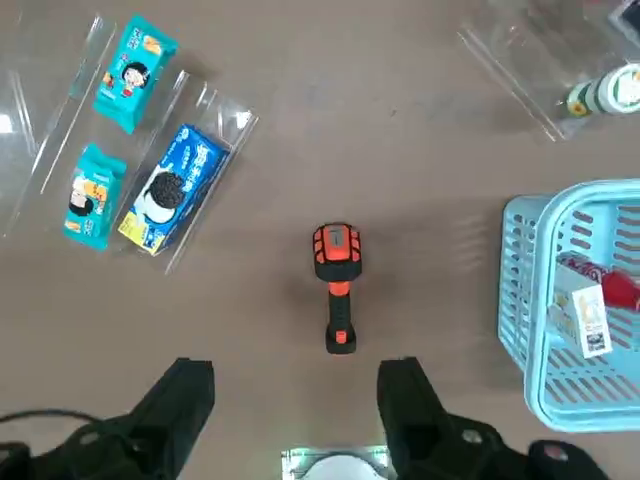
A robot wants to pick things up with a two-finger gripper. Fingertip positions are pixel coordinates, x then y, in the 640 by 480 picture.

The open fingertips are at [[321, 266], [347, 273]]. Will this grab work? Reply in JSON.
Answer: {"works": false, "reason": "too_narrow"}

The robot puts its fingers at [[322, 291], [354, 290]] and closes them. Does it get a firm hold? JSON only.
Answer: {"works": true}

